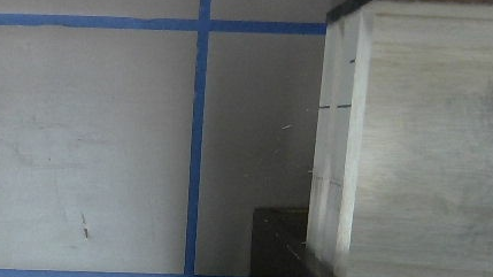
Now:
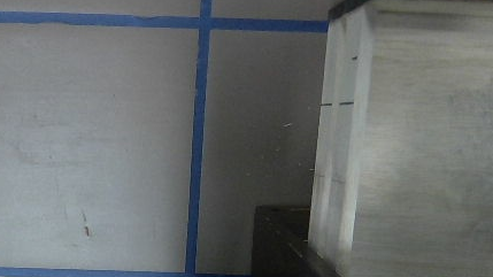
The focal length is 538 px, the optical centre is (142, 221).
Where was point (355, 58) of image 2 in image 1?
[353, 60]
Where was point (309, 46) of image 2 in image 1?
[308, 48]
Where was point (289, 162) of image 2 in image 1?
[287, 164]
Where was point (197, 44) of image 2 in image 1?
[195, 46]
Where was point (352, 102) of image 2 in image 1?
[349, 105]
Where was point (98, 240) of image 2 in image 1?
[97, 242]
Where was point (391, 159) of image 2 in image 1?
[389, 161]
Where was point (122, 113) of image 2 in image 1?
[121, 115]
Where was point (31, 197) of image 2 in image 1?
[30, 198]
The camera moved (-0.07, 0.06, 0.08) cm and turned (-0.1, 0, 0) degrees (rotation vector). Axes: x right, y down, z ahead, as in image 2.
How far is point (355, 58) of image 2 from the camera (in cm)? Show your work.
In image 1: (353, 60)
Lens distortion: small
Without the rotation = (353, 60) rotated by (0.1, 0, 0) degrees = (353, 59)
Parallax in x = 353 − 355 = -2 px, too small to triangulate
Depth ≈ 32.7 cm
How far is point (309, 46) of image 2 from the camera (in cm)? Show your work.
In image 1: (308, 48)
Lens distortion: small
Without the rotation = (308, 48) rotated by (0.1, 0, 0) degrees = (308, 47)
Parallax in x = 308 − 309 = -1 px, too small to triangulate
Depth ≈ 47.7 cm
